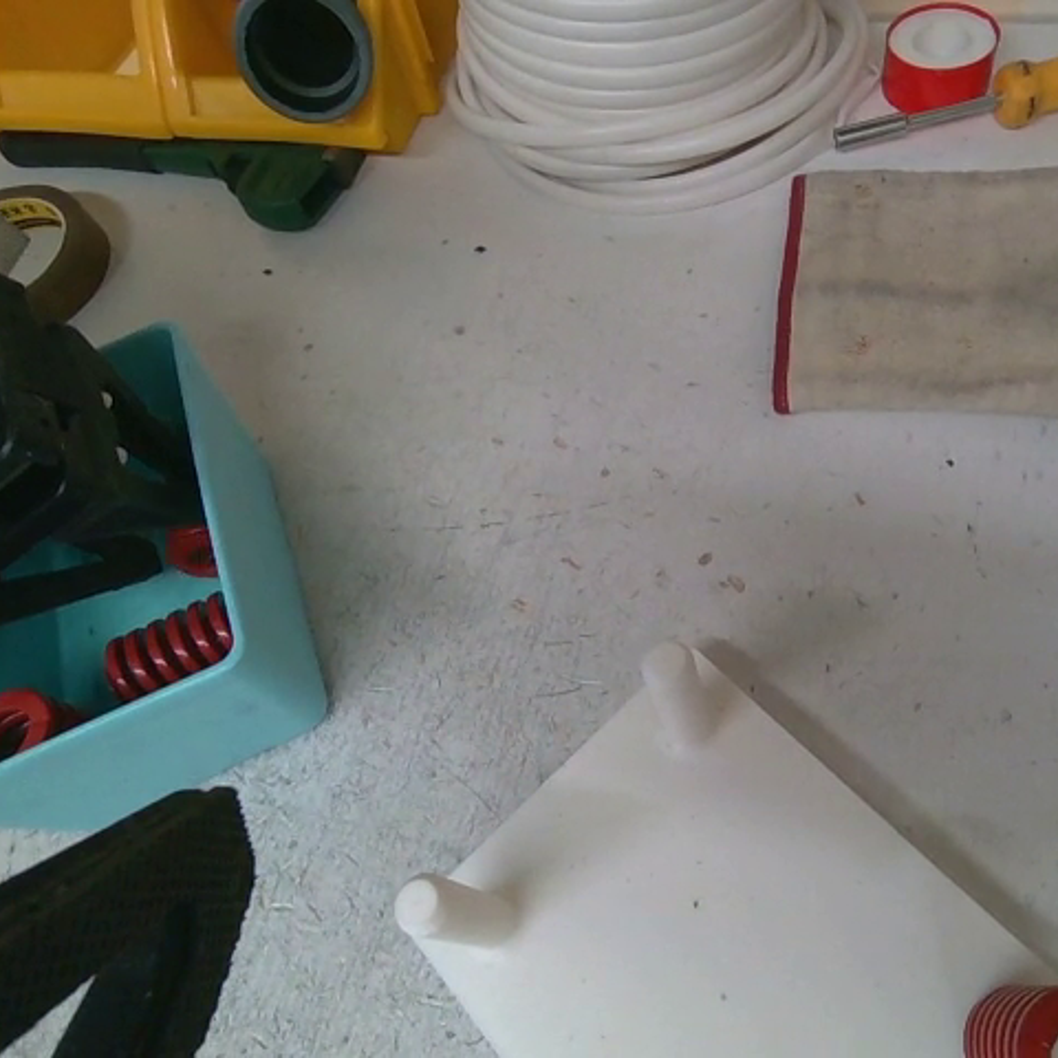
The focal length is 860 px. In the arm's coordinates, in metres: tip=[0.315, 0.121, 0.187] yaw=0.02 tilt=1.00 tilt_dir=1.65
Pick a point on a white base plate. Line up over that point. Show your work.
White base plate: at (717, 904)
Spot straight below the gripper: (711, 945)
Offset right in the picture ≈ 0.002 m
Offset up in the picture ≈ 0.011 m
Picture right, in the arm's axes = (cos(yaw), sin(yaw)) = (cos(0.02), sin(0.02)) = (1.000, 0.020)
Picture up, in the arm's axes = (-sin(yaw), cos(yaw)) = (-0.020, 1.000)
Move = offset right × picture right + offset up × picture up = 0.002 × (1.000, 0.020) + 0.011 × (-0.020, 1.000) = (0.002, 0.011) m
Goal = tip + move = (0.315, 0.121) + (0.002, 0.011) = (0.317, 0.132) m
Length of the move = √(0.002² + 0.011²) = 0.011 m
Lined up before the move (within 0.02 m)? 0.011 < 0.02, so yes
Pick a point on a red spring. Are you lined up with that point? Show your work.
Red spring: at (164, 651)
Spot straight below the gripper: (711, 945)
Offset right in the picture ≈ -0.177 m
Offset up in the picture ≈ 0.089 m
Picture right, in the arm's axes = (cos(yaw), sin(yaw)) = (cos(0.02), sin(0.02)) = (1.000, 0.020)
Picture up, in the arm's axes = (-sin(yaw), cos(yaw)) = (-0.020, 1.000)
Move = offset right × picture right + offset up × picture up = -0.177 × (1.000, 0.020) + 0.089 × (-0.020, 1.000) = (-0.179, 0.085) m
Goal = tip + move = (0.315, 0.121) + (-0.179, 0.085) = (0.136, 0.206) m
Length of the move = √((-0.179)² + 0.085²) = 0.198 m
Lined up (within 0.02 m)? 0.198 ≥ 0.02, so no
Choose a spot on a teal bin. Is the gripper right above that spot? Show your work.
Teal bin: at (148, 748)
Spot straight below the gripper: (711, 945)
Offset right in the picture ≈ -0.163 m
Offset up in the picture ≈ 0.051 m
Picture right, in the arm's axes = (cos(yaw), sin(yaw)) = (cos(0.02), sin(0.02)) = (1.000, 0.020)
Picture up, in the arm's axes = (-sin(yaw), cos(yaw)) = (-0.020, 1.000)
Move = offset right × picture right + offset up × picture up = -0.163 × (1.000, 0.020) + 0.051 × (-0.020, 1.000) = (-0.164, 0.048) m
Goal = tip + move = (0.315, 0.121) + (-0.164, 0.048) = (0.151, 0.169) m
Length of the move = √((-0.164)² + 0.048²) = 0.171 m
Lined up (within 0.02 m)? 0.171 ≥ 0.02, so no
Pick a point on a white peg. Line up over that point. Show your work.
White peg: at (437, 909)
Spot straight below the gripper: (711, 945)
Offset right in the picture ≈ -0.059 m
Offset up in the picture ≈ 0.003 m
Picture right, in the arm's axes = (cos(yaw), sin(yaw)) = (cos(0.02), sin(0.02)) = (1.000, 0.020)
Picture up, in the arm's axes = (-sin(yaw), cos(yaw)) = (-0.020, 1.000)
Move = offset right × picture right + offset up × picture up = -0.059 × (1.000, 0.020) + 0.003 × (-0.020, 1.000) = (-0.059, 0.002) m
Goal = tip + move = (0.315, 0.121) + (-0.059, 0.002) = (0.256, 0.123) m
Length of the move = √((-0.059)² + 0.002²) = 0.059 m
Lined up before the move (within 0.02 m)? 0.059 ≥ 0.02, so no
